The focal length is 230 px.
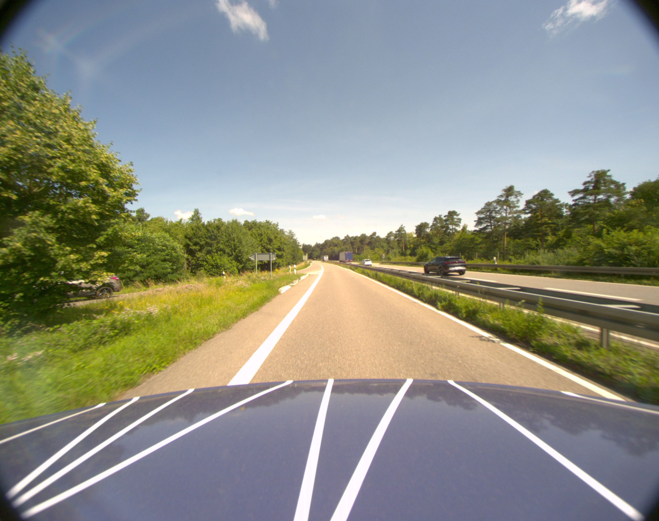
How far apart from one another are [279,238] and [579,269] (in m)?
42.5

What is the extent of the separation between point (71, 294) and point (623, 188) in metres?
75.0

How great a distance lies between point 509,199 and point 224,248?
2682 inches

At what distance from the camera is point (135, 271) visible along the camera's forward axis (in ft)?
23.7

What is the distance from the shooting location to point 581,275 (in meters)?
13.0

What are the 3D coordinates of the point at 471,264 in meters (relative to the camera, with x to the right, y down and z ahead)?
(9.36, 0.28, 15.28)

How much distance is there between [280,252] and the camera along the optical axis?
149 ft

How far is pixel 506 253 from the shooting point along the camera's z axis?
202ft

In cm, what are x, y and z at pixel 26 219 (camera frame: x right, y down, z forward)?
(-679, -90, 528)

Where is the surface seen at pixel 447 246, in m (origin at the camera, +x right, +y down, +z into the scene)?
(36.16, -4.11, 71.40)

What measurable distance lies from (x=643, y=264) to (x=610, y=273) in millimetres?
1086

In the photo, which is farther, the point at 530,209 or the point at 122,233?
the point at 530,209

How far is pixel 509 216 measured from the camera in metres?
57.1

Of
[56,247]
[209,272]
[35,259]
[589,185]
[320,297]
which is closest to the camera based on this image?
[35,259]

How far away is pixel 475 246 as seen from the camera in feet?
218

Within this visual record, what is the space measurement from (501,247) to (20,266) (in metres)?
77.9

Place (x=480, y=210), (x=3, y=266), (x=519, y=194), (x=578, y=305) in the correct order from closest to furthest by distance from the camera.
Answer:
(x=3, y=266) < (x=578, y=305) < (x=519, y=194) < (x=480, y=210)

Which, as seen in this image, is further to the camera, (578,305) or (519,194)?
(519,194)

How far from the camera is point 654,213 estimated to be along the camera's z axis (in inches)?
1408

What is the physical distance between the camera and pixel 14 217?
556cm

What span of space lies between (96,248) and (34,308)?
198cm

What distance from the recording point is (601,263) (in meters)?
11.9

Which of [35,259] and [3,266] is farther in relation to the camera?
[35,259]
